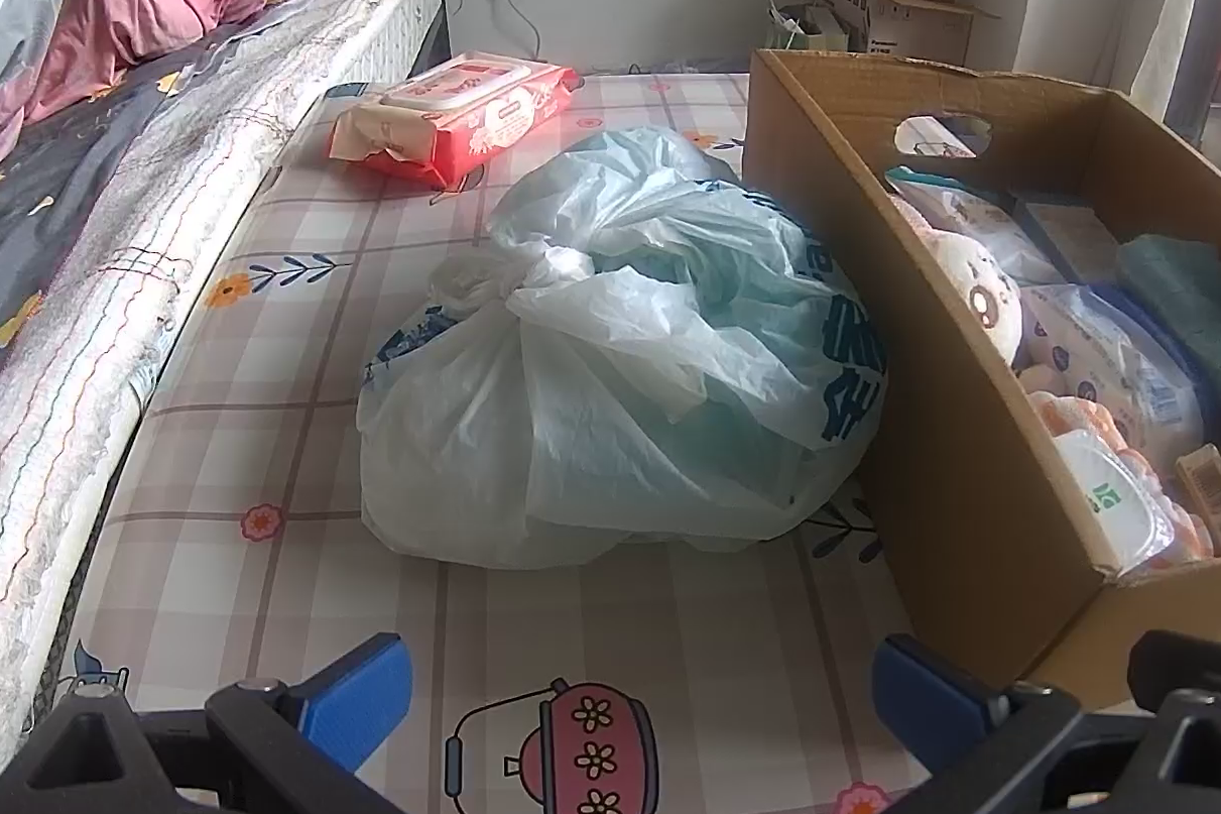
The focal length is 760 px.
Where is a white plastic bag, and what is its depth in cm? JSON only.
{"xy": [648, 358], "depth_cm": 24.5}
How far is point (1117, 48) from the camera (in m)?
1.280
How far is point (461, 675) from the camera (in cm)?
26.6
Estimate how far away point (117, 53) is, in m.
0.743
